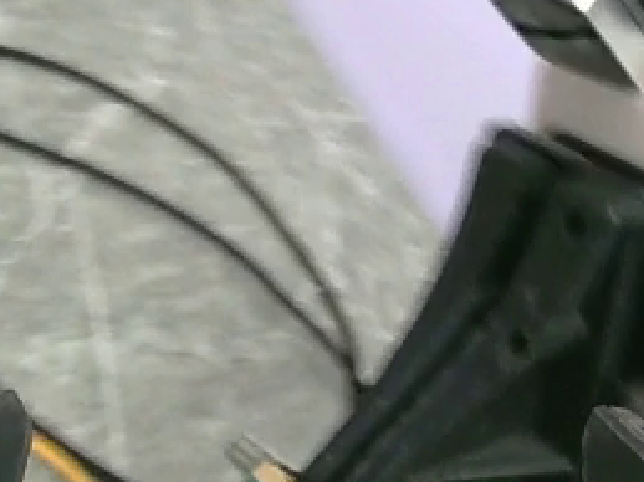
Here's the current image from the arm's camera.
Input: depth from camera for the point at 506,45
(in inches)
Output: 34.2 inches
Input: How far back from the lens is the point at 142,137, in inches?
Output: 26.1 inches
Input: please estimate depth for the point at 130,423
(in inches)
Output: 19.8 inches
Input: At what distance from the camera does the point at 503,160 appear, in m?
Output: 0.253 meters
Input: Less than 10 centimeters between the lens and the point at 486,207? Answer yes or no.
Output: no
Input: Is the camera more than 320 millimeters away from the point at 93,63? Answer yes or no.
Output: yes
